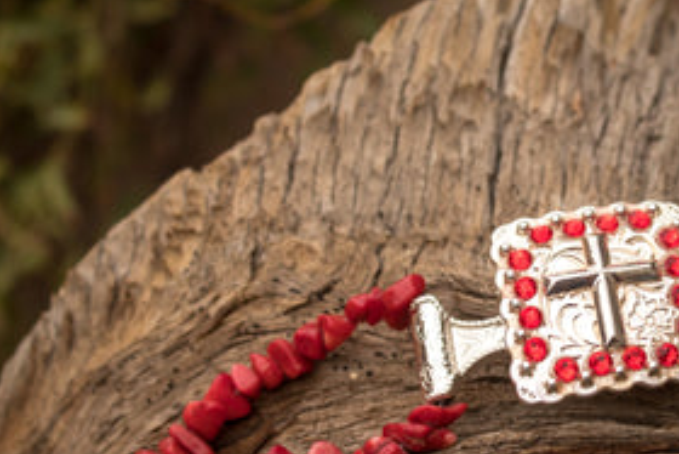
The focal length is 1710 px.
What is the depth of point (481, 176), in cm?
36.4
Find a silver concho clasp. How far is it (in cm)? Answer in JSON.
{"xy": [602, 304], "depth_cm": 31.7}
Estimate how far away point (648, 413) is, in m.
0.319
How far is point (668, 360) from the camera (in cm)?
31.3
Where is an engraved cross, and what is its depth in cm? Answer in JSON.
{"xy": [602, 285], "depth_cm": 31.8}
